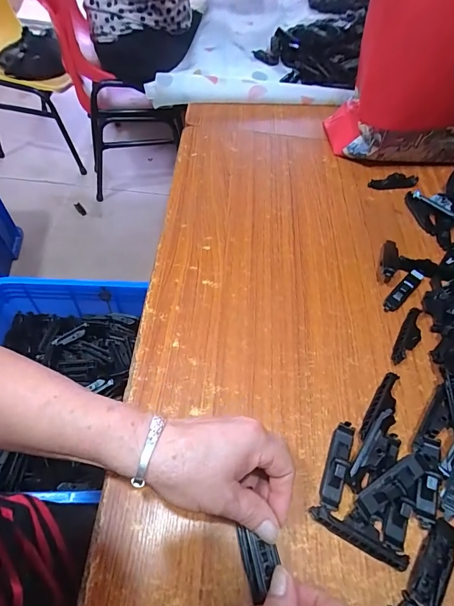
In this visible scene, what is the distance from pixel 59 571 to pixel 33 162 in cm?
147.6

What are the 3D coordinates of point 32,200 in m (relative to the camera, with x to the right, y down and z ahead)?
(-0.685, -0.363, 1.270)

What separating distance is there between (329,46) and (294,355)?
665 millimetres

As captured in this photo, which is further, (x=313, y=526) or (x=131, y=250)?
(x=131, y=250)

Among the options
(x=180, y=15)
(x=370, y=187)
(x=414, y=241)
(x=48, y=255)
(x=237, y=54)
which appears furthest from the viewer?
(x=48, y=255)

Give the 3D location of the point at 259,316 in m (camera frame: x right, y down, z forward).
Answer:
(0.039, 0.016, 0.424)

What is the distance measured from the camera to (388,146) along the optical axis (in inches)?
21.83

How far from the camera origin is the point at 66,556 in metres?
0.34

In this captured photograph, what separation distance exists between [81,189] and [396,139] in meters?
1.16

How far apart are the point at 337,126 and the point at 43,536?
0.69 m

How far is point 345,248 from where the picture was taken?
1.623 ft

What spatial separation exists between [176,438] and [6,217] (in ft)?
3.66

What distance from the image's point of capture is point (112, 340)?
802 millimetres

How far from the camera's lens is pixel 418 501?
0.32 metres

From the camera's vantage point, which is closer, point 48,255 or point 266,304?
point 266,304

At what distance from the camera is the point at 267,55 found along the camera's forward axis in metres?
0.76

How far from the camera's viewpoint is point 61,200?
1285 mm

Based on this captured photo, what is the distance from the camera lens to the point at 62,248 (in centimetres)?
124.1

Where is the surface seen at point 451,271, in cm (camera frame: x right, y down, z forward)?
(29.2, -4.2, 46.8)

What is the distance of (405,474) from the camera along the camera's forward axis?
0.32 m

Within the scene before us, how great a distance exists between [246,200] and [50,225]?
947 mm

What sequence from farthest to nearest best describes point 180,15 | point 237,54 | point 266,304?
point 180,15 > point 237,54 > point 266,304

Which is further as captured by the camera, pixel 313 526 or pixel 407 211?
pixel 407 211
